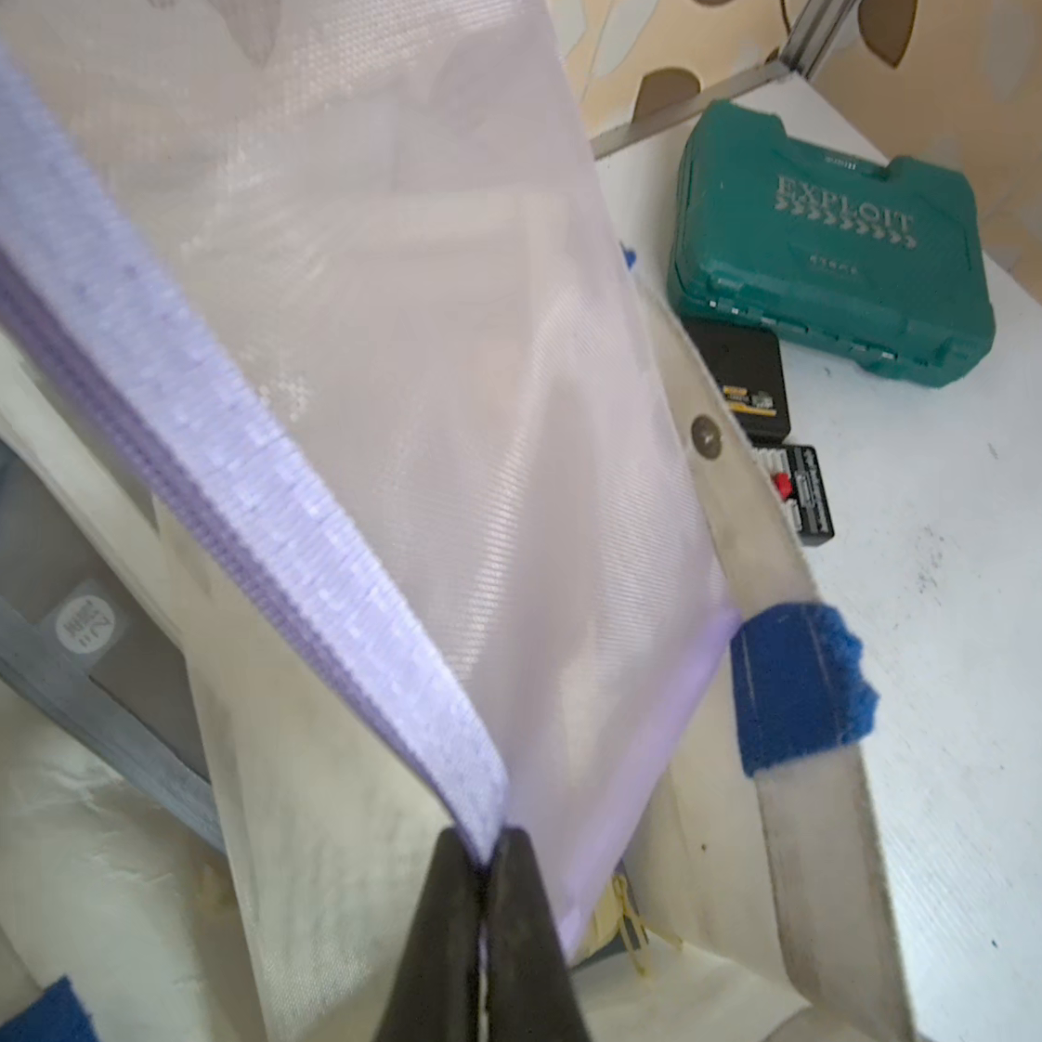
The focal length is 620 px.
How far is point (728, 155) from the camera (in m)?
0.490
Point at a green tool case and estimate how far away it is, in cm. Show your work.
Location: (825, 246)
Edge pixels: (678, 201), (986, 293)
Span in pixels = √((986 − 678)² + (293 − 201)²) = 321 px
Real span ≈ 24.1 cm
Depth = focal length × real span ÷ span in pixels = 620 × 24.1 ÷ 321 = 46.5 cm
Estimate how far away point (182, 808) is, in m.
0.193
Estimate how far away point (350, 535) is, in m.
0.081
